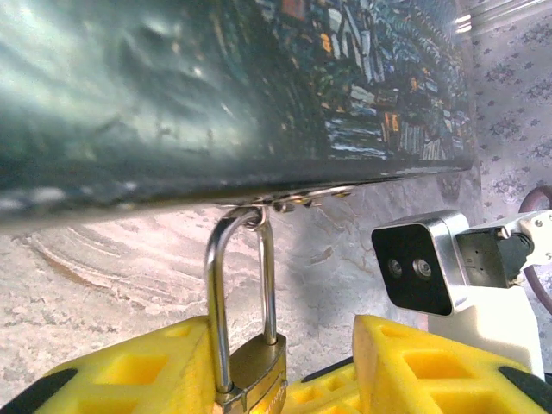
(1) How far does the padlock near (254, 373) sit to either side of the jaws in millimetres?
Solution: Left by 7 mm
